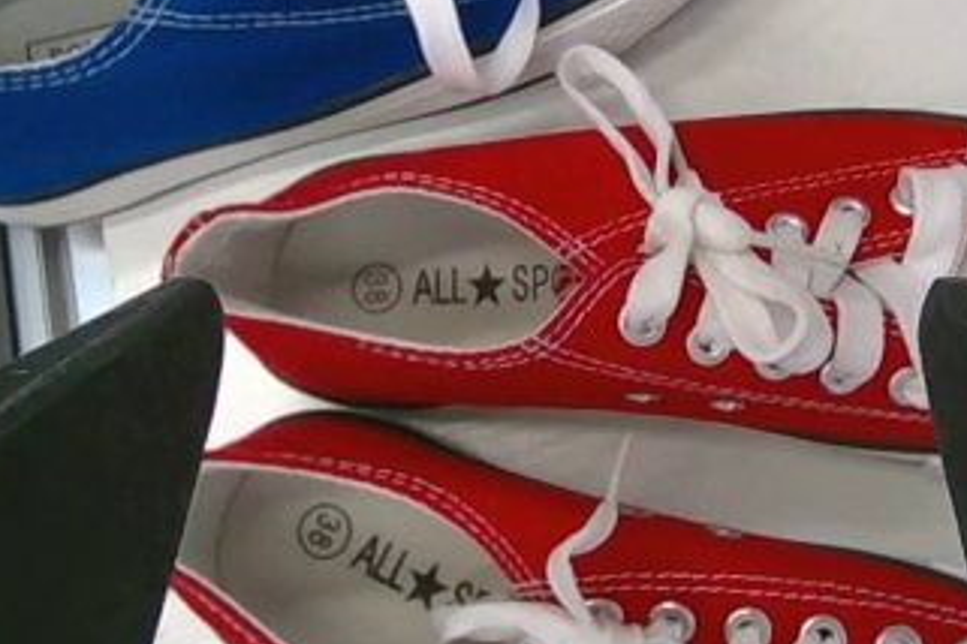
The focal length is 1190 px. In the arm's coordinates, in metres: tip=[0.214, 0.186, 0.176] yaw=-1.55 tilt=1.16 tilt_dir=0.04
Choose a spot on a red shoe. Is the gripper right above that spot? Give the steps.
Red shoe: pixel (646, 266)
Spot straight below the gripper: (592, 390)
Offset right in the picture ≈ 0.010 m
Offset up in the picture ≈ 0.024 m
Picture right, in the arm's axes = (cos(yaw), sin(yaw)) = (cos(-1.55), sin(-1.55)) = (0.021, -1.000)
Picture up, in the arm's axes = (-sin(yaw), cos(yaw)) = (1.000, 0.021)
Move = offset right × picture right + offset up × picture up = 0.010 × (0.021, -1.000) + 0.024 × (1.000, 0.021) = (0.024, -0.009) m
New position = tip + move = (0.214, 0.186) + (0.024, -0.009) = (0.238, 0.177) m
Distance to move = √(0.024² + (-0.009)²) = 0.026 m
Lined up (within 0.02 m)? 0.026 ≥ 0.02, so no
